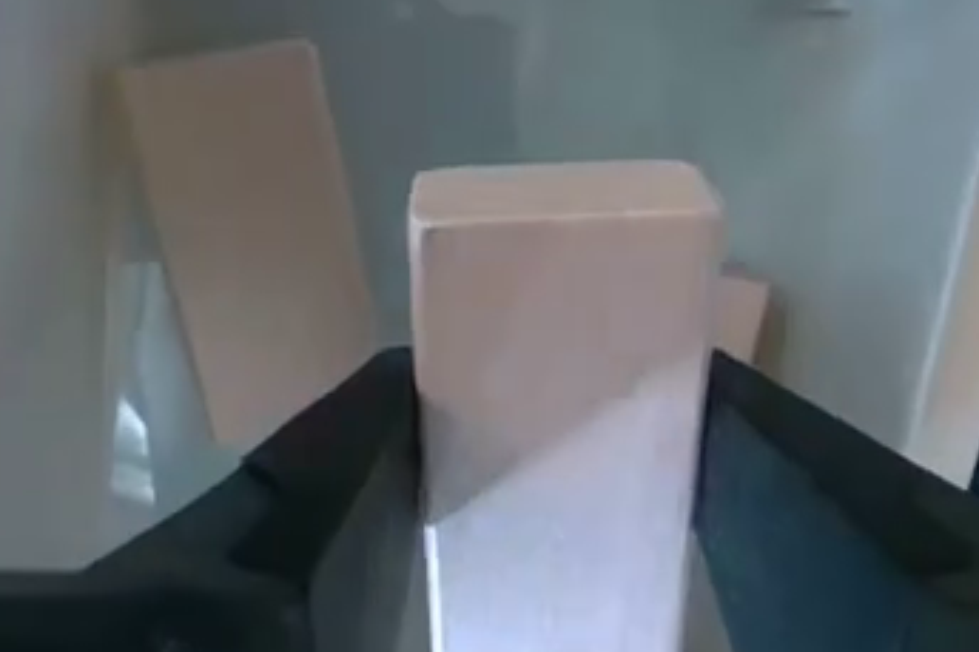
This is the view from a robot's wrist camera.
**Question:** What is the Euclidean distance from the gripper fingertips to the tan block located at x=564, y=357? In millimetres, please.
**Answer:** 19 mm

